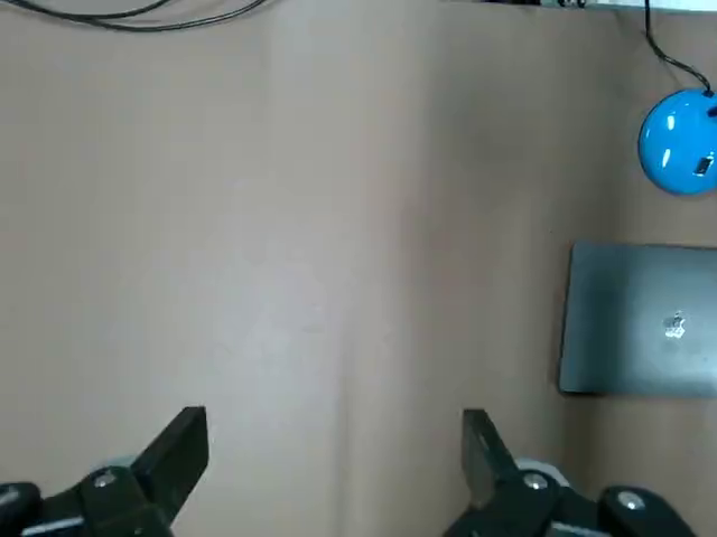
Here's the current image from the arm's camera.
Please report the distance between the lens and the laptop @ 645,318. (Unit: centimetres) 61 centimetres
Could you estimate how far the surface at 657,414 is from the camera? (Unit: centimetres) 63 centimetres
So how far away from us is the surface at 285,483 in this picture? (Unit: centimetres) 63 centimetres
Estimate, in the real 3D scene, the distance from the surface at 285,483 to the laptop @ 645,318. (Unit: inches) 22 inches
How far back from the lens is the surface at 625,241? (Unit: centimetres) 61 centimetres
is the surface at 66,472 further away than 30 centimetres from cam Yes
